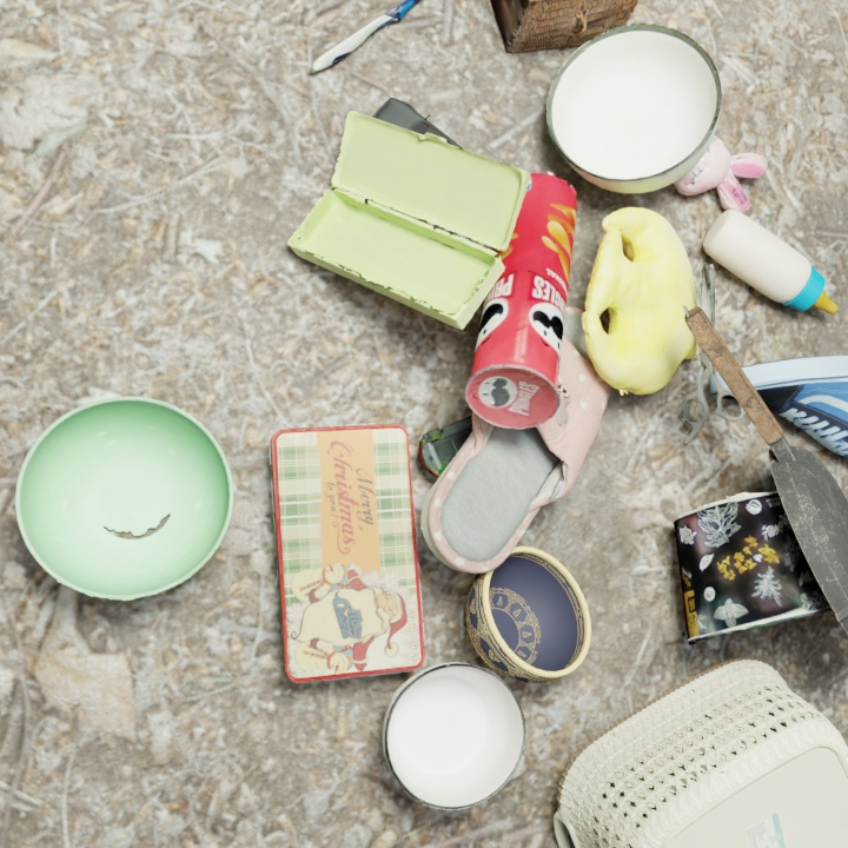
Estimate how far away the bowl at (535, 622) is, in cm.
90.5
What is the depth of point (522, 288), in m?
0.85
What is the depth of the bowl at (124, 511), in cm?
82.6
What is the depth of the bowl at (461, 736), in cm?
88.3
